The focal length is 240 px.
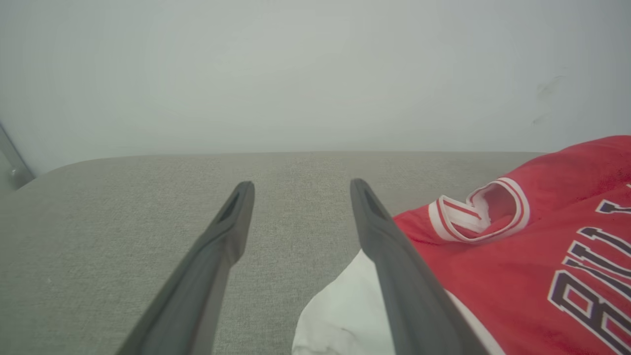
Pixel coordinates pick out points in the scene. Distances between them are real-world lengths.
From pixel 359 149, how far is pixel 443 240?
451 mm

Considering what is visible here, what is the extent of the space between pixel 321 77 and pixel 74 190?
0.489 metres

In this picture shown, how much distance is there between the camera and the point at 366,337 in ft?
0.583

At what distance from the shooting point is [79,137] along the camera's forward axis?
1.873 ft

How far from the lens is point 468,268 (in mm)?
207

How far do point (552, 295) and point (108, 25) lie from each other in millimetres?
765

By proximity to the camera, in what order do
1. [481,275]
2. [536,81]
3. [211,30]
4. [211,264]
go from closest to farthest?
1. [211,264]
2. [481,275]
3. [211,30]
4. [536,81]

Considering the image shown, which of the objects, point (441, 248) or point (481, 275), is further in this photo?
point (441, 248)

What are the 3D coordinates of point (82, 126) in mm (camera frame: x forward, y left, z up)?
(560, 555, 105)

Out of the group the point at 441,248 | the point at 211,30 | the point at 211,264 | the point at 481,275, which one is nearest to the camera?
the point at 211,264

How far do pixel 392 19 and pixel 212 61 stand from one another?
1.306 feet

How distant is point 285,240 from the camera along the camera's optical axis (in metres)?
0.256

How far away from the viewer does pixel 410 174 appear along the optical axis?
38.9 centimetres

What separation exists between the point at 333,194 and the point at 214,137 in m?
0.406

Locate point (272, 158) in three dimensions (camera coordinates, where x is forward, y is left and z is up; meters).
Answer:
(0.429, 0.073, 0.022)

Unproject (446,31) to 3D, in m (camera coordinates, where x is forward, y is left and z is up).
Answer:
(0.533, -0.302, 0.315)

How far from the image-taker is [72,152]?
588mm

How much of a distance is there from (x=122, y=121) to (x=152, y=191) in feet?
1.188

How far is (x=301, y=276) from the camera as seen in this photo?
222 mm

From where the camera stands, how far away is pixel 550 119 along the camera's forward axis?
677mm

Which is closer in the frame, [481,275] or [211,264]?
[211,264]

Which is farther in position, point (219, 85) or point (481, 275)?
point (219, 85)

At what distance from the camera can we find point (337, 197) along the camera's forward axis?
12.71 inches
